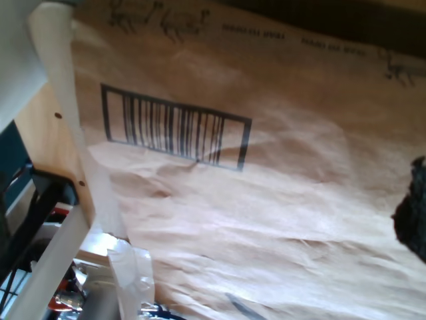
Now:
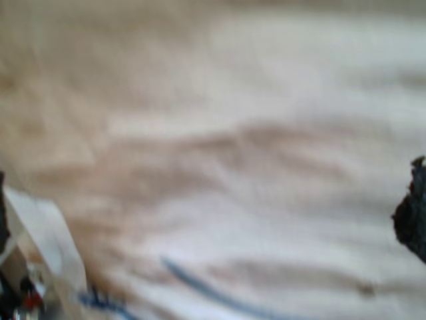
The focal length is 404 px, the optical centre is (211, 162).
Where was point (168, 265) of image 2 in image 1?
[231, 300]
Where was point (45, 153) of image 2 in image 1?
[162, 232]
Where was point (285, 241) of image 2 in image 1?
[338, 304]
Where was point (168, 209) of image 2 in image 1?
[249, 273]
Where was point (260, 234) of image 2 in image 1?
[319, 298]
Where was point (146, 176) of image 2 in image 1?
[240, 254]
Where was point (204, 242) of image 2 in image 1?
[270, 294]
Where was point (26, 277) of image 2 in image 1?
[70, 268]
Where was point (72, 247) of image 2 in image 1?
[149, 277]
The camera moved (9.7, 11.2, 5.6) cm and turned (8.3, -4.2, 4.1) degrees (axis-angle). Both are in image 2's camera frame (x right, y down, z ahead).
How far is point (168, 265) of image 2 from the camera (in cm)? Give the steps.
In image 1: (231, 300)
Lens distortion: small
With the camera's turn undone = (231, 300) rotated by (-8.3, 4.2, -4.1) degrees = (276, 368)
Parallax in x = 276 - 168 = 108 px
Pixels from centre = 276 - 211 = 65 px
Depth = (focal length * move right - pixels from centre * move ahead) / parallax = (404 * 9.7 - 65 * 5.6) / 108 = (3918.8 - 364) / 108 = 3554.8 / 108 = 32.9 cm
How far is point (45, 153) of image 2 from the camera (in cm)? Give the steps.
In image 1: (162, 232)
Lens distortion: small
With the camera's turn undone = (162, 232) rotated by (-8.3, 4.2, -4.1) degrees = (198, 296)
Parallax in x = 198 - 45 = 153 px
Pixels from centre = 198 - 211 = -13 px
Depth = (focal length * move right - pixels from centre * move ahead) / parallax = (404 * 9.7 - (-13) * 5.6) / 153 = (3918.8 - (-72.8)) / 153 = 3991.6 / 153 = 26.1 cm
